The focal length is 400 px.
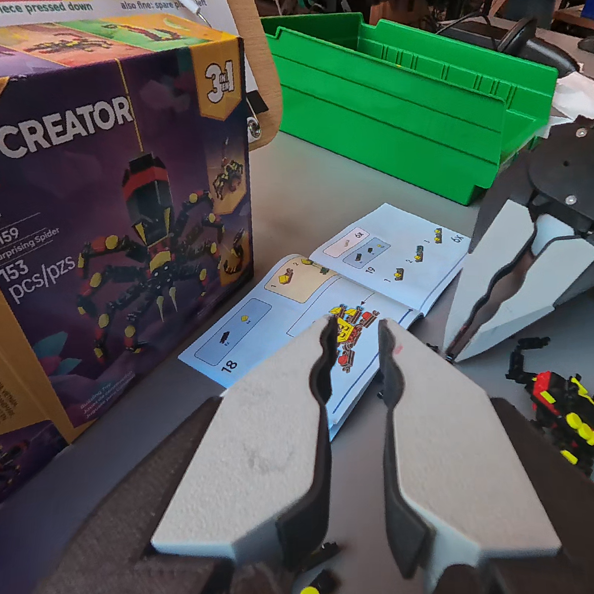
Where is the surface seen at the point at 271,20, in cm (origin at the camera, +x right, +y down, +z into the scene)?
(-1.9, -28.8, 48.9)

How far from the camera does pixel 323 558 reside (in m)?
0.152

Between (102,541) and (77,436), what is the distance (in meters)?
0.155

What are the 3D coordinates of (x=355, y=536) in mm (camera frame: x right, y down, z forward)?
(26, 107, 162)

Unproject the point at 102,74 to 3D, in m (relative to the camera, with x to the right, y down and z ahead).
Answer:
(-0.063, -0.072, 0.161)

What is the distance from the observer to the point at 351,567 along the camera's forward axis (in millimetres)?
152

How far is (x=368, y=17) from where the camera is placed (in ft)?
10.137

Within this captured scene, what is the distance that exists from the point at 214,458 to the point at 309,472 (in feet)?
0.063

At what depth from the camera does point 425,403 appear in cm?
8.6

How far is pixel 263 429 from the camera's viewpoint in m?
0.084

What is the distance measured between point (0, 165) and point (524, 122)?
1.815 ft

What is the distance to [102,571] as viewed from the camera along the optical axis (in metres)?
0.060

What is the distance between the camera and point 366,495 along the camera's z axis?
177mm

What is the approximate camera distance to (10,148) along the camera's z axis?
0.142m

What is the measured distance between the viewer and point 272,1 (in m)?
4.913

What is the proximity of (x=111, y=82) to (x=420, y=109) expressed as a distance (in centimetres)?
31.5

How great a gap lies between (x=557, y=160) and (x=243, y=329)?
0.213 metres
